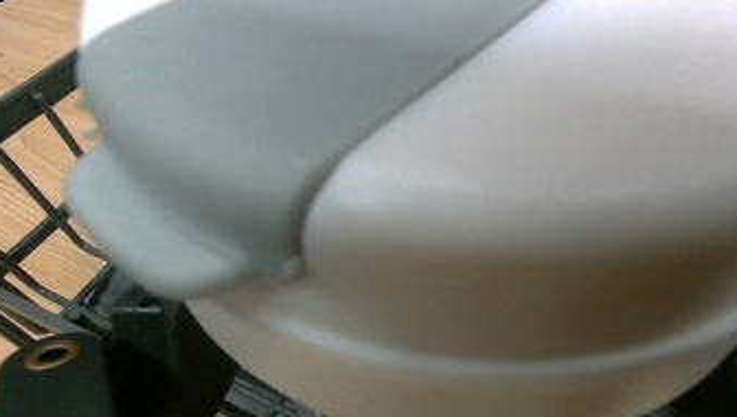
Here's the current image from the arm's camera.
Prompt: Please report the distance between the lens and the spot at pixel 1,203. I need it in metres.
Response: It's 0.262 m away.

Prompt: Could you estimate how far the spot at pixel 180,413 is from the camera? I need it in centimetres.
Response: Maybe 7.1 cm.

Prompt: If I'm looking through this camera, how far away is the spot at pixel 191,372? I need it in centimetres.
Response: About 7.4 cm.

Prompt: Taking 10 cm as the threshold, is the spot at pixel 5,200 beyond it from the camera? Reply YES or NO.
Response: YES.

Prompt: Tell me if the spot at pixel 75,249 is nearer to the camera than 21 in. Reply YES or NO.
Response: YES.

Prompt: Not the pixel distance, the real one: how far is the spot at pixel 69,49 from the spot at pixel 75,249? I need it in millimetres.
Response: They're about 209 mm apart.

